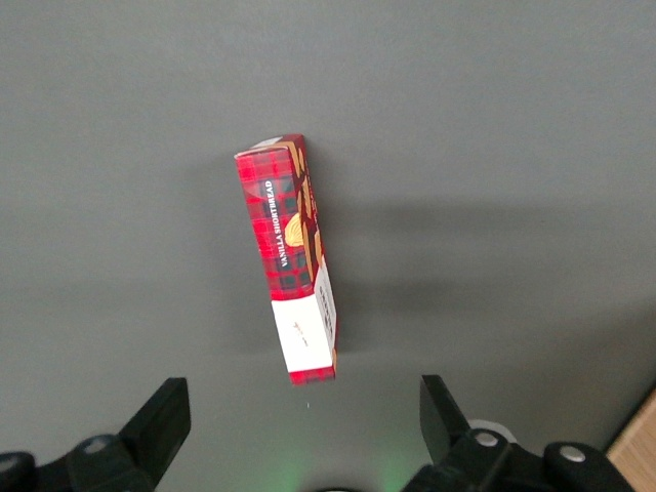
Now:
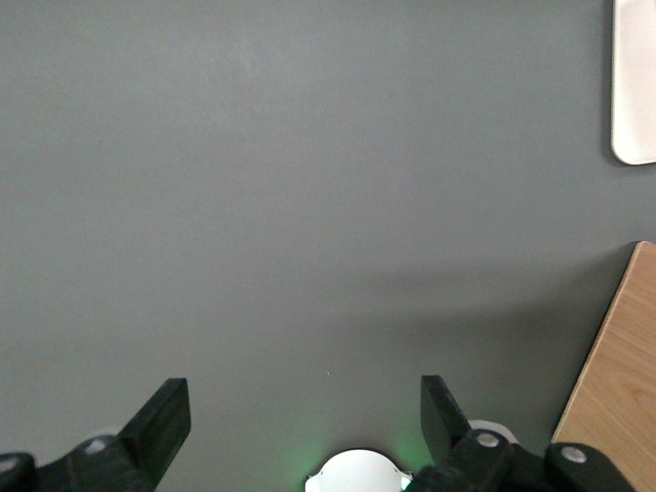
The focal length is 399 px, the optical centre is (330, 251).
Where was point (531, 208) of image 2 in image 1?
[607, 220]
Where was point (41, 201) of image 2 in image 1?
out of view
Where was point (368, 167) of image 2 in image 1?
[388, 144]
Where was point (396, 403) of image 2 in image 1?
[391, 444]
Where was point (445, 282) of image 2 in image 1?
[474, 307]
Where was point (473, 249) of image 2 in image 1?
[518, 268]
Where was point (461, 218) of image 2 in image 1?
[509, 227]
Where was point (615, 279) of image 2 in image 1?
out of view
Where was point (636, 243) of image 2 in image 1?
out of view
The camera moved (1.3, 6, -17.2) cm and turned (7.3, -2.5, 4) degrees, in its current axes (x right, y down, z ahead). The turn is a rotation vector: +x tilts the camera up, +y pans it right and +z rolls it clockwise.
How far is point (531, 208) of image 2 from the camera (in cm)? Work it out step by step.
Same point in image 1: (607, 220)
Lens distortion: small
With the camera's turn undone = (607, 220) rotated by (-7.3, 2.5, -4) degrees = (631, 250)
Parallax in x = 631 - 531 = 100 px
Pixels from centre = 631 - 330 = 301 px
Depth = (focal length * move right - pixels from centre * move ahead) / parallax = (399 * 1.3 - 301 * (-17.2)) / 100 = (518.7 - (-5177.2)) / 100 = 5695.9 / 100 = 57.0 cm
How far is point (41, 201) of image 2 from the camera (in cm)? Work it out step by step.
Same point in image 1: out of view, so can't triangulate
Estimated depth: about 59.4 cm
